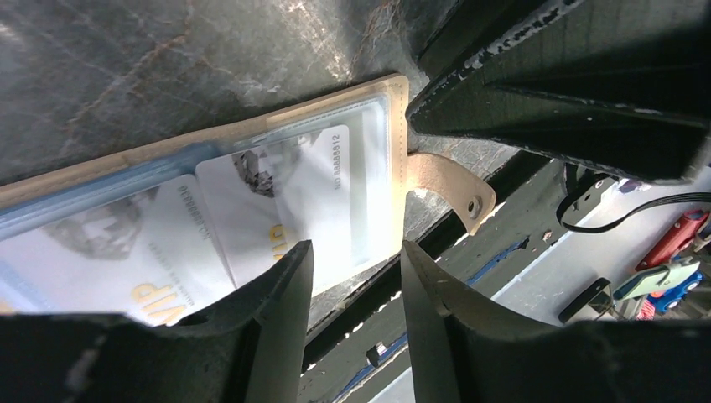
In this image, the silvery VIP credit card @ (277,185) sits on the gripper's left.
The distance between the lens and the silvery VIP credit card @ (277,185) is fourteen centimetres.
